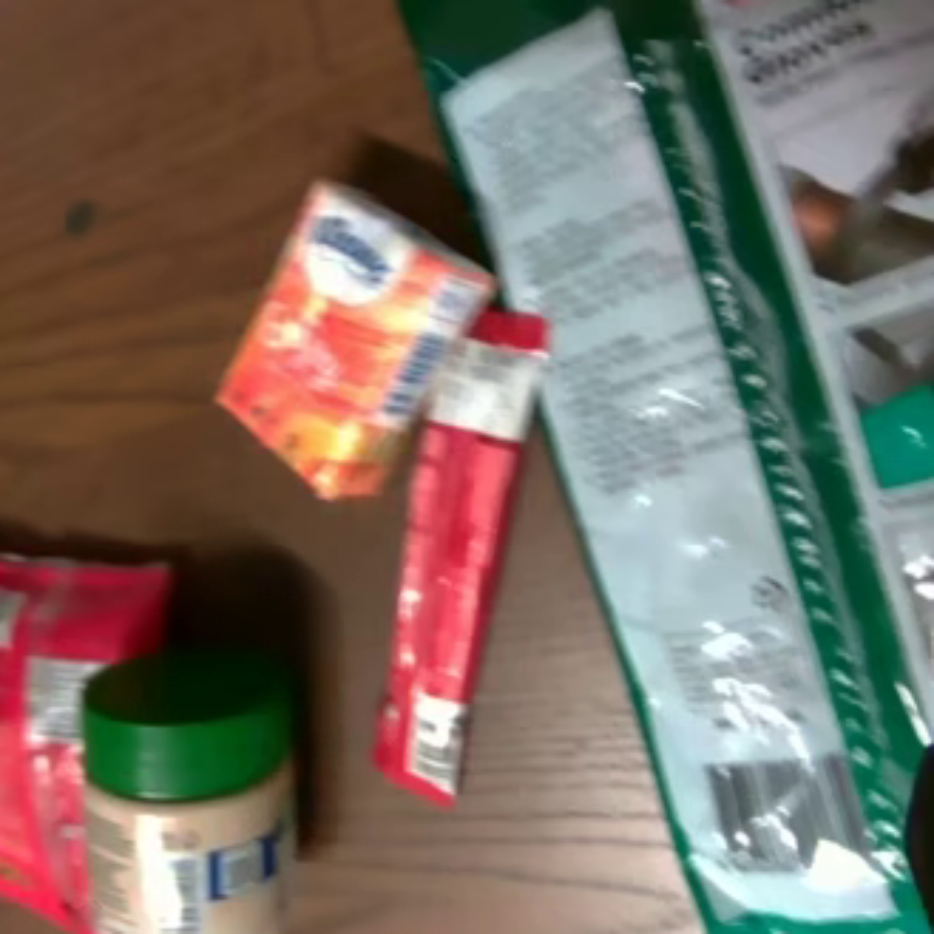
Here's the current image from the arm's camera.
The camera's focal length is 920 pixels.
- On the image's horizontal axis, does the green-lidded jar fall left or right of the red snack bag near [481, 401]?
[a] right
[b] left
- [b] left
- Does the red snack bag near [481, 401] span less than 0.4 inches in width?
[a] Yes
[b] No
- [b] No
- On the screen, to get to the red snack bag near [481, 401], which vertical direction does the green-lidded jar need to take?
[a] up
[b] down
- [a] up
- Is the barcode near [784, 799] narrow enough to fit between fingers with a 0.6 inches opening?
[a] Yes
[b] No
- [b] No
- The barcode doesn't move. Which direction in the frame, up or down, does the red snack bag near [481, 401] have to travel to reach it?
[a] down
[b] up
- [a] down
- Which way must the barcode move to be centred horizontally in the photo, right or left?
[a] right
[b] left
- [b] left
